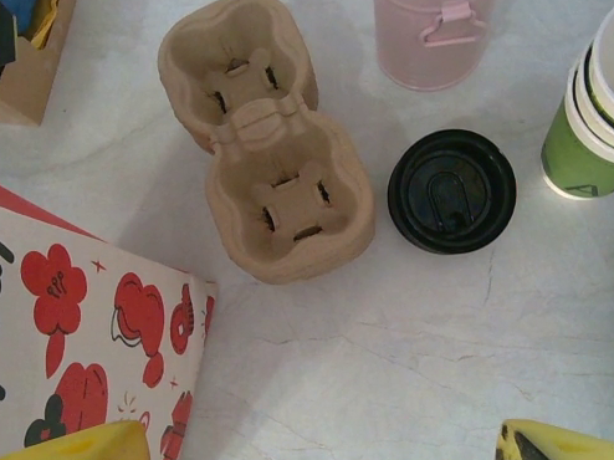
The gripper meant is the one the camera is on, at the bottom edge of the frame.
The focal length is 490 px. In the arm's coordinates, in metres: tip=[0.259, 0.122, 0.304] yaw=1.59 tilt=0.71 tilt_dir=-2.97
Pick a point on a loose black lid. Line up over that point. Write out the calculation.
Loose black lid: pixel (453, 190)
Going straight down, the gripper lands at: (369, 398)
Error right in the picture ≈ 0.069 m
Error up in the picture ≈ 0.152 m
Picture right, in the arm's axes = (cos(yaw), sin(yaw)) = (cos(1.59), sin(1.59)) = (-0.019, 1.000)
Picture up, in the arm's axes = (-sin(yaw), cos(yaw)) = (-1.000, -0.019)
Move = error right × picture right + error up × picture up = 0.069 × (-0.019, 1.000) + 0.152 × (-1.000, -0.019) = (-0.153, 0.066) m
New position = tip + move = (0.259, 0.122) + (-0.153, 0.066) = (0.106, 0.188) m
Length of the move = √((-0.153)² + 0.066²) = 0.167 m
Lined up already (within 0.02 m)? 0.167 ≥ 0.02, so no
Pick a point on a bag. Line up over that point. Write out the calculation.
Bag: pixel (34, 335)
Going straight down, the gripper lands at: (369, 398)
Error right in the picture ≈ -0.124 m
Error up in the picture ≈ 0.030 m
Picture right, in the arm's axes = (cos(yaw), sin(yaw)) = (cos(1.59), sin(1.59)) = (-0.019, 1.000)
Picture up, in the arm's axes = (-sin(yaw), cos(yaw)) = (-1.000, -0.019)
Move = error right × picture right + error up × picture up = -0.124 × (-0.019, 1.000) + 0.030 × (-1.000, -0.019) = (-0.028, -0.125) m
New position = tip + move = (0.259, 0.122) + (-0.028, -0.125) = (0.231, -0.003) m
Length of the move = √((-0.028)² + (-0.125)²) = 0.128 m
Lined up already (within 0.02 m)? 0.128 ≥ 0.02, so no
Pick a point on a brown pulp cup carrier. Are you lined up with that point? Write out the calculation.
Brown pulp cup carrier: pixel (264, 136)
Going straight down, the gripper lands at: (369, 398)
Error right in the picture ≈ -0.064 m
Error up in the picture ≈ 0.178 m
Picture right, in the arm's axes = (cos(yaw), sin(yaw)) = (cos(1.59), sin(1.59)) = (-0.019, 1.000)
Picture up, in the arm's axes = (-sin(yaw), cos(yaw)) = (-1.000, -0.019)
Move = error right × picture right + error up × picture up = -0.064 × (-0.019, 1.000) + 0.178 × (-1.000, -0.019) = (-0.177, -0.067) m
New position = tip + move = (0.259, 0.122) + (-0.177, -0.067) = (0.082, 0.055) m
Length of the move = √((-0.177)² + (-0.067)²) = 0.189 m
Lined up (within 0.02 m)? 0.189 ≥ 0.02, so no
